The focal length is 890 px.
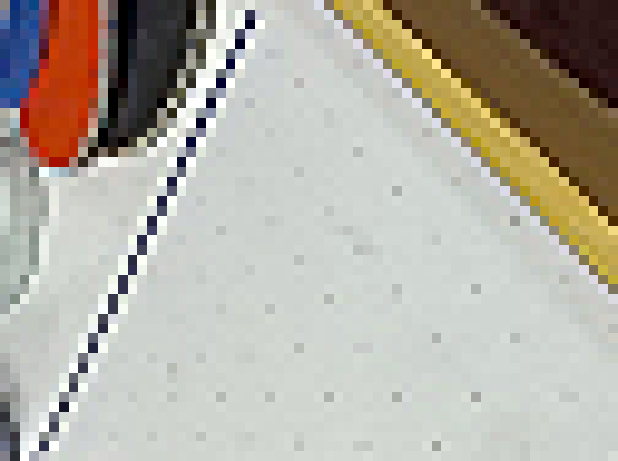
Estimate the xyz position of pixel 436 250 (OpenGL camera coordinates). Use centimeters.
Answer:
(4.2, -0.6, -29.3)

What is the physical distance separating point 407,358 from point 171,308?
0.156 metres

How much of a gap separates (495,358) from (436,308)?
0.030 meters

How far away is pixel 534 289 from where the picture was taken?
0.259 m

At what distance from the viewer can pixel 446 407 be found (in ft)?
0.924

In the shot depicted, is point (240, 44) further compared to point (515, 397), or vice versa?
point (240, 44)

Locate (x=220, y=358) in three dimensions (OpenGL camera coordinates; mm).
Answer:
(-36, -55, -388)

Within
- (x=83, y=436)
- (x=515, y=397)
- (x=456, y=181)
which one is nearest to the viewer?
(x=515, y=397)

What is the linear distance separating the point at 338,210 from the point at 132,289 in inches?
6.21

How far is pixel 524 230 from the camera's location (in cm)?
26.5

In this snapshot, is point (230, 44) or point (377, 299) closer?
point (377, 299)

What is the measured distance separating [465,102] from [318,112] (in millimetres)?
94

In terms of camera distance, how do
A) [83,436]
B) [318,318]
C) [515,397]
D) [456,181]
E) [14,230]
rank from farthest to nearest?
[14,230]
[83,436]
[318,318]
[456,181]
[515,397]

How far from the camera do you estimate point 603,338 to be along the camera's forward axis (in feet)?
0.777

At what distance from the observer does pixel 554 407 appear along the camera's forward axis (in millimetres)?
247

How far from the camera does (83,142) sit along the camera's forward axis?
1.591 feet

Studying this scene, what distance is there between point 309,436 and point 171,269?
0.126m

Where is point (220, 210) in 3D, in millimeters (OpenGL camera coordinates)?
(-36, 8, -401)

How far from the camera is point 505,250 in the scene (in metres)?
0.270

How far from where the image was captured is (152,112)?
0.440 m

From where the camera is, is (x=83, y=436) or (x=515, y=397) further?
(x=83, y=436)

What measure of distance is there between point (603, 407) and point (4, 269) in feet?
1.311

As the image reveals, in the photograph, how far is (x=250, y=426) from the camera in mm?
365
